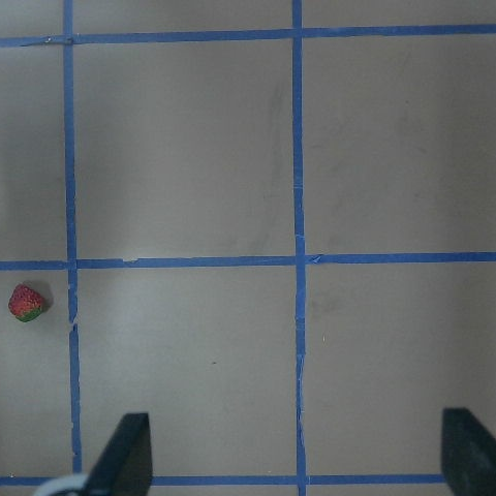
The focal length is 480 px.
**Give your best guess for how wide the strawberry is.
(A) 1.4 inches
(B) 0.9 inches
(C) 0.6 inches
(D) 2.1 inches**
(A)

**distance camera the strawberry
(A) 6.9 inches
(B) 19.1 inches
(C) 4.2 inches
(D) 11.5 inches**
(B)

